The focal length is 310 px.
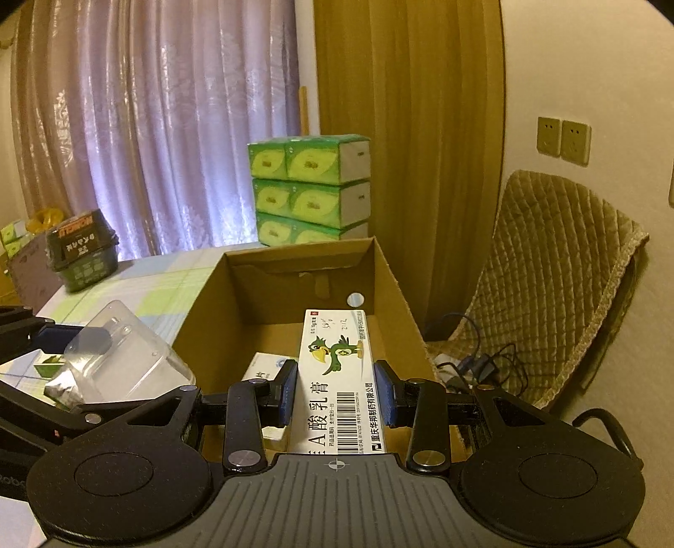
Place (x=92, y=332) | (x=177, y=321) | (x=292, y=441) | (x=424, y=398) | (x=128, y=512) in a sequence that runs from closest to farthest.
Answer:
(x=128, y=512) < (x=424, y=398) < (x=292, y=441) < (x=92, y=332) < (x=177, y=321)

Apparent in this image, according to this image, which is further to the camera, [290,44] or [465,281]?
[290,44]

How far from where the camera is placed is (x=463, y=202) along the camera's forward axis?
792 mm

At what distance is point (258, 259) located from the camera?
419 mm

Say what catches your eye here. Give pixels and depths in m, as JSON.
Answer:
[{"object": "white ointment carton", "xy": [337, 380], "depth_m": 0.134}]

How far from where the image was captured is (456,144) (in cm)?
70.3

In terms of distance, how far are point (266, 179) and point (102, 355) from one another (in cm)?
57.2

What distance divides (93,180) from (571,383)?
210.6cm

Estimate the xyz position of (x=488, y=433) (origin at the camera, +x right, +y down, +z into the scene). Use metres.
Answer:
(0.037, 0.034, 0.064)

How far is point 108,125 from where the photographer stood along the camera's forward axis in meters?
1.11

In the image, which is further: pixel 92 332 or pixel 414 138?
pixel 414 138

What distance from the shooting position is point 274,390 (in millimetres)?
104

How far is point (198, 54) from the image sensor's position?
108.3 centimetres

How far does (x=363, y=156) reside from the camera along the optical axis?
540mm

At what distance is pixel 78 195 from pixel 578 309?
211.8 centimetres

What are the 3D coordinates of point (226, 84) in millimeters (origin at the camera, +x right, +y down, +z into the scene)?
(-520, -984, 1189)

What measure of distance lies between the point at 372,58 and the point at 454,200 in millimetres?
429

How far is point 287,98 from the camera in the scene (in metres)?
1.26
